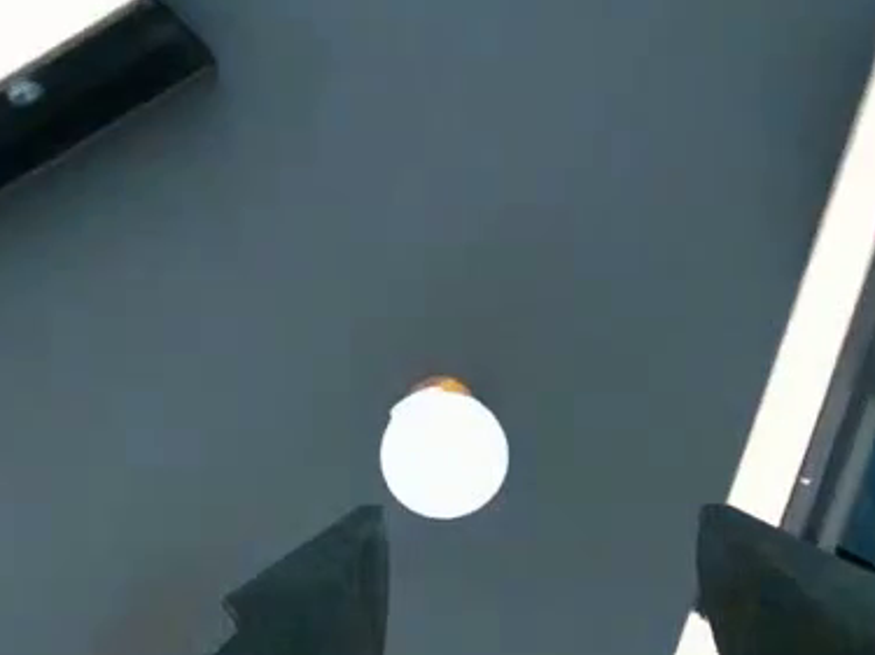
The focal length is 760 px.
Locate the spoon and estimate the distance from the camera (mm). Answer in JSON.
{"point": null, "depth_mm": null}
